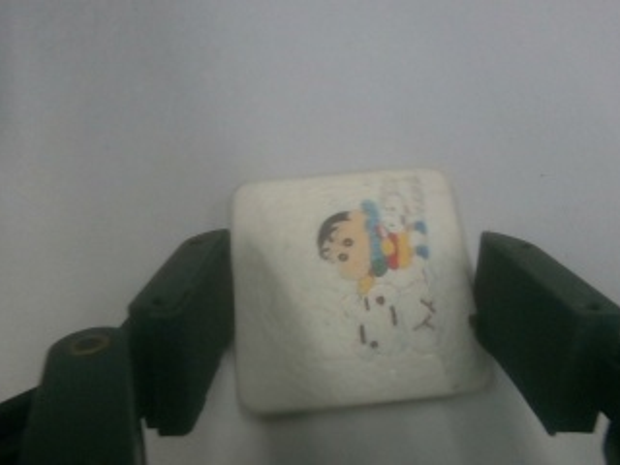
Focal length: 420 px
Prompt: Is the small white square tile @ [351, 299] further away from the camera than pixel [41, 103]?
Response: No.

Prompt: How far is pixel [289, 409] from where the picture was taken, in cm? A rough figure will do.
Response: 10 cm.

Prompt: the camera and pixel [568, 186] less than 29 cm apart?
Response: Yes.

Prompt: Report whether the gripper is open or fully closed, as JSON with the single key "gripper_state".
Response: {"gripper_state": "open"}

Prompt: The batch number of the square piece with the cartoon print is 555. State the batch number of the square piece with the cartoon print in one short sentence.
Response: Its batch number is 555.

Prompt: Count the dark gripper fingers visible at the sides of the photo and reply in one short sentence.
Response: There are two dark gripper fingers.

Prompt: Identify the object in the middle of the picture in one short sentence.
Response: It is a whitish square piece with rounded corners and a cartoon printed on it.

